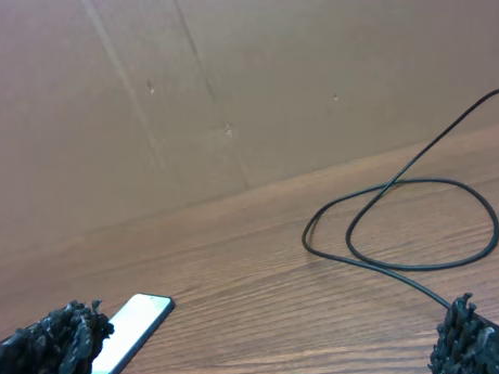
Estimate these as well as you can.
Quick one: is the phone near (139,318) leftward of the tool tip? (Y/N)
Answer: Y
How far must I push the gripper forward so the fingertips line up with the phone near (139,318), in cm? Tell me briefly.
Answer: Something like 24.1 cm.
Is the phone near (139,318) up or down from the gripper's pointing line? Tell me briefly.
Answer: It's down in the gripper's frame.
